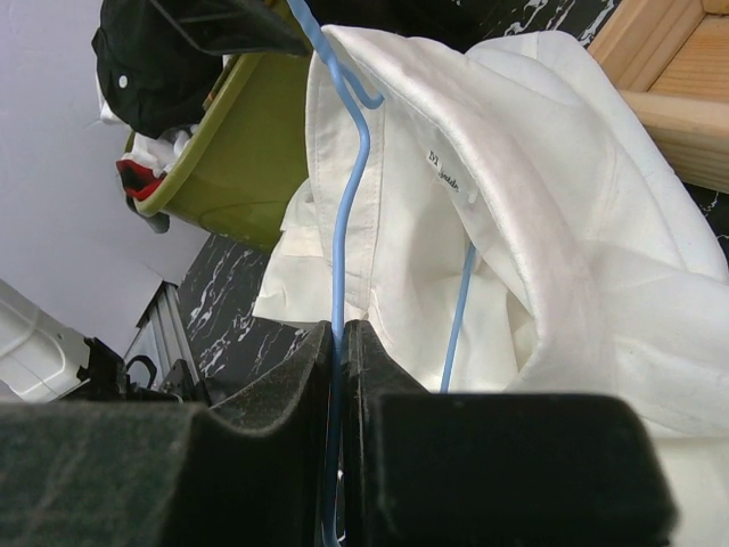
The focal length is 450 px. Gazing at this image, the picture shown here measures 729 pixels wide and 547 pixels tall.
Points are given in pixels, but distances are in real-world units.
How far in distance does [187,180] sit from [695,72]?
1.093 ft

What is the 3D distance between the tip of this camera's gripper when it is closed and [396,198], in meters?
0.076

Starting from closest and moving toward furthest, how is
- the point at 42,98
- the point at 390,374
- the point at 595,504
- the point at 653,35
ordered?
the point at 595,504, the point at 390,374, the point at 653,35, the point at 42,98

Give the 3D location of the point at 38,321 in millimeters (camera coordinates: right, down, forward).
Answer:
(-301, 41, 408)

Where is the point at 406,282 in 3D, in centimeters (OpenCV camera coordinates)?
(2.0, 0.2, 21.7)

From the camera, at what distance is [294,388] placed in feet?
0.285

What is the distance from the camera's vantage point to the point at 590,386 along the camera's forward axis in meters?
0.168

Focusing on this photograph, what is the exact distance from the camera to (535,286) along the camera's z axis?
14.3 cm

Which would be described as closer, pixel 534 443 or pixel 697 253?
pixel 534 443

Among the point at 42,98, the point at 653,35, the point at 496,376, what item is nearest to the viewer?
the point at 496,376

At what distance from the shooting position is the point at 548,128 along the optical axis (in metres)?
0.204

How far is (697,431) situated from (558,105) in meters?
0.149

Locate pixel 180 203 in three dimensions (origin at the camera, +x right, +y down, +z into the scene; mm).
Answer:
(-145, -58, 350)

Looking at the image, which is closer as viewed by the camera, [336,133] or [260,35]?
[336,133]

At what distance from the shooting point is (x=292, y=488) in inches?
2.66

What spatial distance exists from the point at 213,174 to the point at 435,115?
0.789 ft

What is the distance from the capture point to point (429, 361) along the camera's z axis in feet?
0.774

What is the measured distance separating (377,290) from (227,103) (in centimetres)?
19.5

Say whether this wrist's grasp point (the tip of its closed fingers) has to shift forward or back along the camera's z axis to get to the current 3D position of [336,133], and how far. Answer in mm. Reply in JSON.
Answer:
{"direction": "forward", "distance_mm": 36}

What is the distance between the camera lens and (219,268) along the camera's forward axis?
0.639 meters

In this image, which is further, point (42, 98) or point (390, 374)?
point (42, 98)

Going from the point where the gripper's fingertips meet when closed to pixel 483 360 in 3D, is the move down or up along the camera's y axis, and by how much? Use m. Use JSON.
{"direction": "down", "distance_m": 0.024}

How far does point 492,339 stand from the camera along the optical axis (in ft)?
0.719

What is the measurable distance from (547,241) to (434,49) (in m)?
0.115

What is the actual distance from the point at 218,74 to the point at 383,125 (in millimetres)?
246

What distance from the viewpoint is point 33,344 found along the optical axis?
15.80 inches

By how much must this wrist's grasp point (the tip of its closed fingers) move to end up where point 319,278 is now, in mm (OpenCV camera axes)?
(-27, -16, 192)
